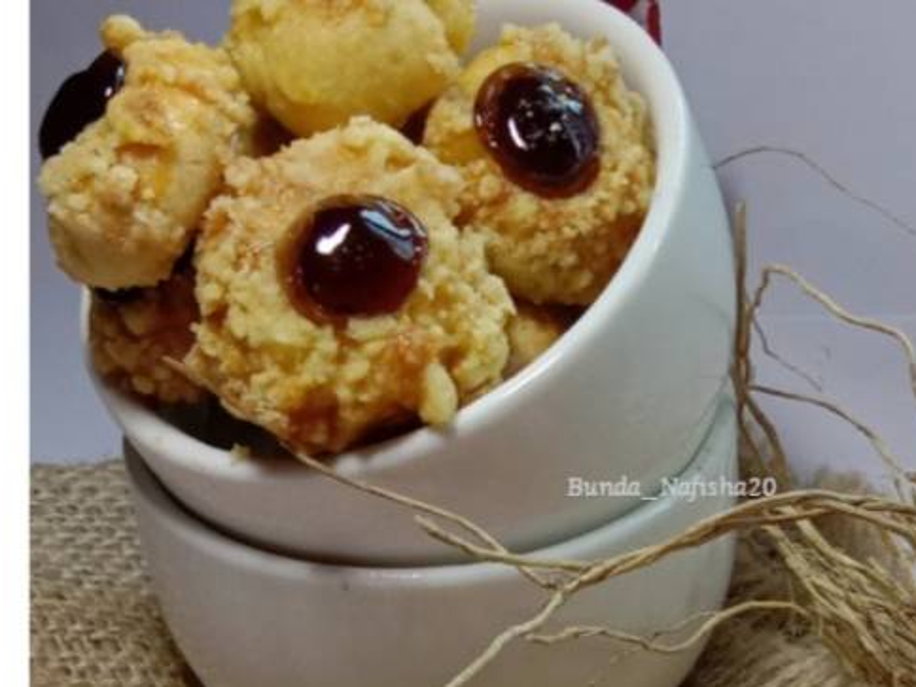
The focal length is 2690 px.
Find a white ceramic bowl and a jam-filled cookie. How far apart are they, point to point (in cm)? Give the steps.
White ceramic bowl: at (421, 636), depth ≈ 37.4 cm
Jam-filled cookie: at (345, 290), depth ≈ 35.2 cm
Offset in the image plane ≈ 4.7 cm
Depth offset = 37.4 − 35.2 = 2.2 cm
Distance = √(offset in the image plane² + depth offset²) = √(4.7² + 2.2²) = 5.2 cm
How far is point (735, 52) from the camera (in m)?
0.427
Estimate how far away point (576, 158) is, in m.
0.374
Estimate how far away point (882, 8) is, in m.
0.409
